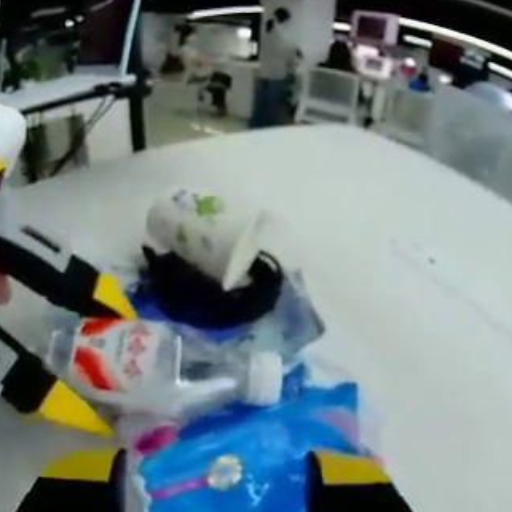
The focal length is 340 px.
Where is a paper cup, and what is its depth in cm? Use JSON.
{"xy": [211, 230], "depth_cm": 24.3}
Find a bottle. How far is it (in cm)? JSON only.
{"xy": [128, 366], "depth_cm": 16.9}
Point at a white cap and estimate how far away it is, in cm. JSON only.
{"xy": [263, 386], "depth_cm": 17.2}
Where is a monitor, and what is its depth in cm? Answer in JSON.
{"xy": [101, 55], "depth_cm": 49.3}
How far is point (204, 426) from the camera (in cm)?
16.5
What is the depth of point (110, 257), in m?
0.331
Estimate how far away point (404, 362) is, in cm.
23.9
